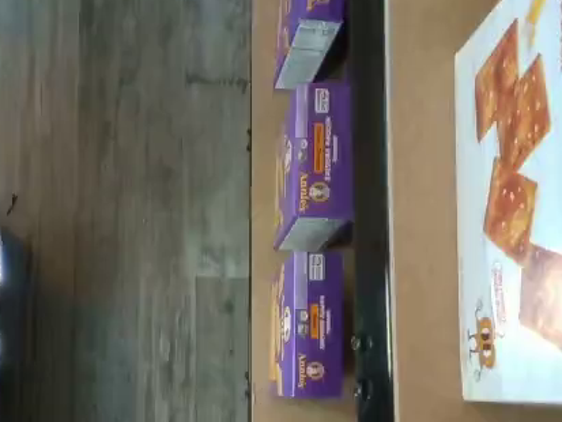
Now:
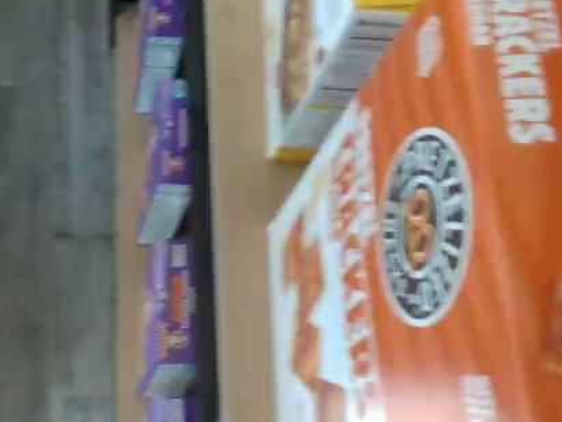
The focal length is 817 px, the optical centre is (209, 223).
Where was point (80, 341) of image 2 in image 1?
[215, 189]
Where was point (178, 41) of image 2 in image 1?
out of view
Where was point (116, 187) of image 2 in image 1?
[252, 24]
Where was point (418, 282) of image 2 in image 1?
out of view
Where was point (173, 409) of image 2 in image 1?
[313, 264]
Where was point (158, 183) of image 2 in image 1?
[299, 19]
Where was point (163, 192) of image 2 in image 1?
[305, 29]
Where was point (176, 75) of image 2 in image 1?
out of view
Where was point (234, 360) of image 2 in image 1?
[407, 217]
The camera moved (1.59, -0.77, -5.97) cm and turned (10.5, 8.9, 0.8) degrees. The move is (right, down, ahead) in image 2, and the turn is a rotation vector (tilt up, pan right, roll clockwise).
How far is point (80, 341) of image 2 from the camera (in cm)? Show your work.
In image 1: (215, 189)
Lens distortion: small
Corrected for the turn = (215, 189) rotated by (-10.5, -8.9, -0.8) degrees = (87, 341)
Parallax in x = 87 − 80 = 7 px, too small to triangulate
Estimated depth ≈ 110.1 cm
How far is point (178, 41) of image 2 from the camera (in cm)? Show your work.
In image 1: out of view, so can't triangulate
Estimated depth ≈ 99.4 cm
